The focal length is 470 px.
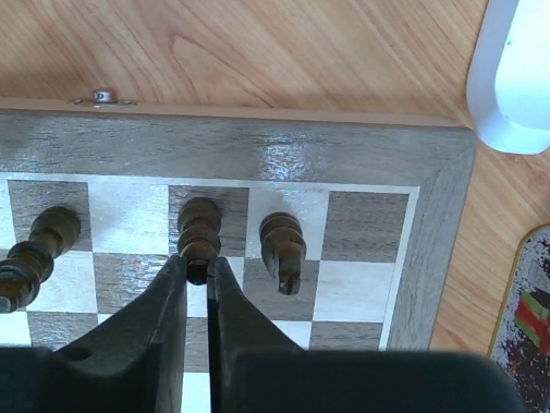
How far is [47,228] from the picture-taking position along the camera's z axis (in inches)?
6.34

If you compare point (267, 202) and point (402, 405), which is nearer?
point (402, 405)

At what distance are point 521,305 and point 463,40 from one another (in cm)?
12.2

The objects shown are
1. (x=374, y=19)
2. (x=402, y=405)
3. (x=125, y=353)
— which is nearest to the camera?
(x=402, y=405)

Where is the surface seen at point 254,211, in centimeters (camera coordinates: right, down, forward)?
(-0.8, 0.2, 18.2)

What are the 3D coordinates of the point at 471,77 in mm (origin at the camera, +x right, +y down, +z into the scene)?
(75, -50, 192)

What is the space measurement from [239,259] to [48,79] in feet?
0.346

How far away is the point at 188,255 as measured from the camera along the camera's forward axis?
0.146 metres

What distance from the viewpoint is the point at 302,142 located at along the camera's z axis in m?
0.174

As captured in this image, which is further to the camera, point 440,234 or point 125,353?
point 440,234

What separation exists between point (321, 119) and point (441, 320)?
129mm

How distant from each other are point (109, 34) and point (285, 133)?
78mm

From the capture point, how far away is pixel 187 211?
0.174 meters

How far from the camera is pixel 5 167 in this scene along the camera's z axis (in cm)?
16.4

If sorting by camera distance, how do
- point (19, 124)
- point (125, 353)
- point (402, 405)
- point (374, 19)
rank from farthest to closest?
1. point (374, 19)
2. point (19, 124)
3. point (125, 353)
4. point (402, 405)

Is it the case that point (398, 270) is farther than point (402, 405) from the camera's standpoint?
Yes

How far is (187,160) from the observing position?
6.75 inches

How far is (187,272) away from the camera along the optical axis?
4.87 inches

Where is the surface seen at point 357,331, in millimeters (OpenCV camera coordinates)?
(35, 54, 209)

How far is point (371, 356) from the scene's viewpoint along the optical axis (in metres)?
0.035

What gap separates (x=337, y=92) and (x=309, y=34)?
0.025m

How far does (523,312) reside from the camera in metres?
0.227
